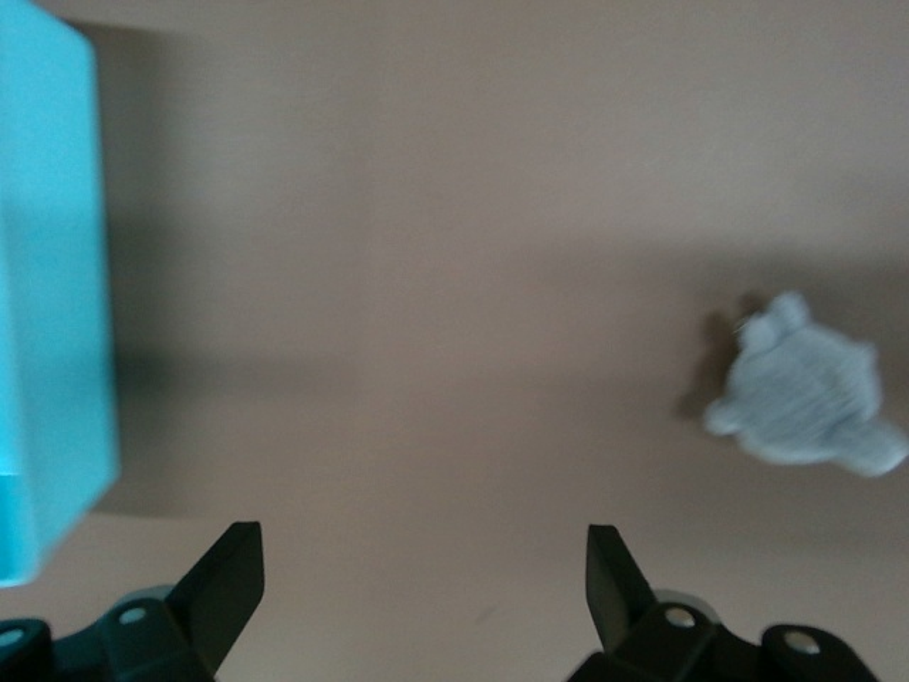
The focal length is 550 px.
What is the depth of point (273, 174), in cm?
35.1
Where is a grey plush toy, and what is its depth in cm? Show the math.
Position in the image: (803, 398)
Endpoints: (785, 463), (850, 341)
Span in pixels = sqrt((850 - 785)^2 + (463 - 341)^2) = 138 px
Physical span ≈ 8.7 cm
Distance = focal length * physical span / span in pixels = 550 * 8.7 / 138 = 34.7 cm
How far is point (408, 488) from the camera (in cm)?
41.4
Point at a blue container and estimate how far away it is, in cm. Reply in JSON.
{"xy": [58, 425], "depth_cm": 32.0}
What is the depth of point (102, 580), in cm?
42.2
